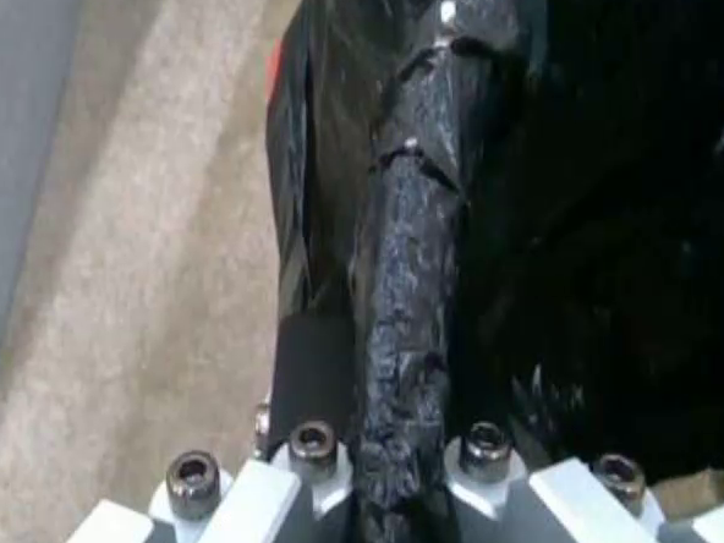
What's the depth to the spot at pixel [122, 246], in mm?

Maybe 535 millimeters.

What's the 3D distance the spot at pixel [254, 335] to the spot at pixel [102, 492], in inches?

About 6.0 inches apart.

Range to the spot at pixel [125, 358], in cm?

Close to 48.9 centimeters.

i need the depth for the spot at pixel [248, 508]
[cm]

Somewhere near 8.4 centimeters.

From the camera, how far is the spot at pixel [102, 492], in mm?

Close to 444 millimeters.

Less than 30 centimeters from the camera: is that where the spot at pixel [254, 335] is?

no

